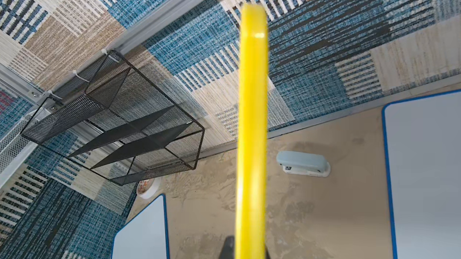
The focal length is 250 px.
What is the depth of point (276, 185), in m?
0.552
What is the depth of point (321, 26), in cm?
47.7
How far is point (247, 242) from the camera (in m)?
0.057
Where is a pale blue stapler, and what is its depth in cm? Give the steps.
Position in the image: (302, 163)
Endpoints: (276, 160), (330, 166)
Size in the image = sqrt((330 - 276)^2 + (166 - 160)^2) = 54 px
Real size: about 10.7 cm
Depth = focal length * real size / size in the image = 250 * 10.7 / 54 = 49.5 cm
